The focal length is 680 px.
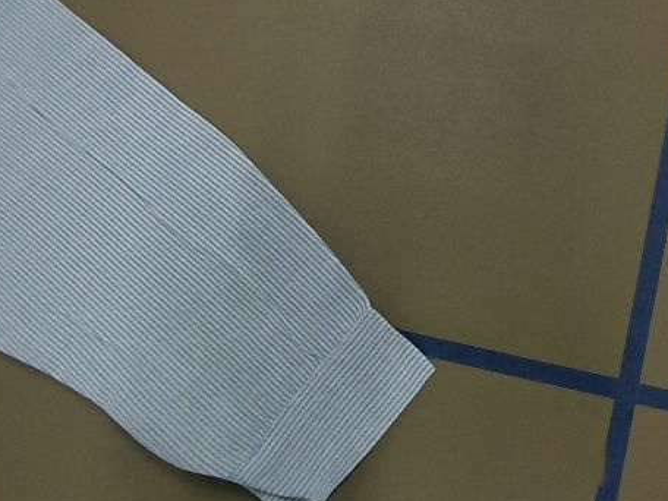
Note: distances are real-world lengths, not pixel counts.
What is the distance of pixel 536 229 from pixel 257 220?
0.454 feet

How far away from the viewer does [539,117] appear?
0.341 meters

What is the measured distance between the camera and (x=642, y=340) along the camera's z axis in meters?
0.324

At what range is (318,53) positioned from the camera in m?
0.352

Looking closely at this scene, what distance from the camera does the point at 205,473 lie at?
319mm

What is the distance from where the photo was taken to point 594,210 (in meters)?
0.334

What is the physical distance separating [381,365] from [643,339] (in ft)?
0.414

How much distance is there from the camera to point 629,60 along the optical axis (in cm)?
34.3

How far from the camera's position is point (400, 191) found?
0.340 m

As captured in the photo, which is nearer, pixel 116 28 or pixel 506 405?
pixel 506 405

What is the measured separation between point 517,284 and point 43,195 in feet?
0.799

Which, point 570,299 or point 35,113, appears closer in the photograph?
point 570,299

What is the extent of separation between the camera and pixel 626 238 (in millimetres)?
331

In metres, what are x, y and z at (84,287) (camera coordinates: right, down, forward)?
(-0.126, 0.019, 0.340)

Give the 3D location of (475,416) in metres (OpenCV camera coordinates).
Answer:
(0.068, 0.080, 0.323)

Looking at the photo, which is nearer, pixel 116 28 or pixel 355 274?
pixel 355 274

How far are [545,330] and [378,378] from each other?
0.084m

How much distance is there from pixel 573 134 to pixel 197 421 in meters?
0.233

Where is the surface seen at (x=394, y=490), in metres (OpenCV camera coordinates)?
(0.029, 0.115, 0.321)

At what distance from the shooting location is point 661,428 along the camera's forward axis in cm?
31.8

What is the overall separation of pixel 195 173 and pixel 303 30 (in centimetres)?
9.3
